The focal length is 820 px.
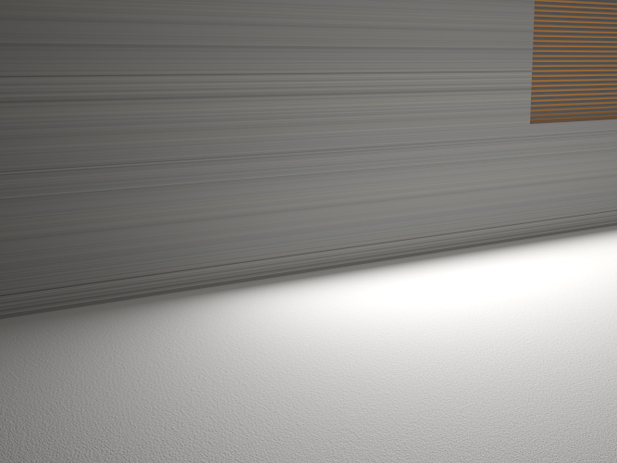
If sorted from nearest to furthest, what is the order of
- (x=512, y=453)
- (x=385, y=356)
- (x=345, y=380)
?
(x=512, y=453)
(x=345, y=380)
(x=385, y=356)

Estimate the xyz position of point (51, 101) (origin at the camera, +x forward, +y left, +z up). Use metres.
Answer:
(3.29, 1.03, 0.52)

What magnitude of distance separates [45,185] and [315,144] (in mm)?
1247

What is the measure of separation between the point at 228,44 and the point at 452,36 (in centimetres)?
126

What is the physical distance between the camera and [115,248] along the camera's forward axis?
11.6 feet

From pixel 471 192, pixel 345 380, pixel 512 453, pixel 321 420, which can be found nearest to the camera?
pixel 512 453

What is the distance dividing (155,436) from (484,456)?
2.99ft

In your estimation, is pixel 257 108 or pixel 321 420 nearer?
pixel 321 420

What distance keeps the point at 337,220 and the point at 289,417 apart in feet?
5.50

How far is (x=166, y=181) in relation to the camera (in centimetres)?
359

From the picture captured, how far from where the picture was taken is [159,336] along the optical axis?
317cm

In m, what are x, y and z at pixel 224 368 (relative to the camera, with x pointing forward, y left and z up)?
(2.86, 0.29, -0.46)

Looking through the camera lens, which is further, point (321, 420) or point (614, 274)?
point (614, 274)

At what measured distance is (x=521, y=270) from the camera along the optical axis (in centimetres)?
403

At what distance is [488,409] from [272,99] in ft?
5.99

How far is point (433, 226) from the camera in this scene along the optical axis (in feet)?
14.3

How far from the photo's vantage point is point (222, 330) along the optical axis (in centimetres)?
323

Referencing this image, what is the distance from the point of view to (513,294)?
12.0 ft

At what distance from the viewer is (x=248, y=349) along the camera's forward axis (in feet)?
9.93

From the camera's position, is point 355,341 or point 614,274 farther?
point 614,274

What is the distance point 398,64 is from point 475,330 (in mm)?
1488

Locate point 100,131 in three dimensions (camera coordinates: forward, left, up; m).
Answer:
(3.41, 0.86, 0.42)

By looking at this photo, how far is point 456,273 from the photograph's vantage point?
3989mm
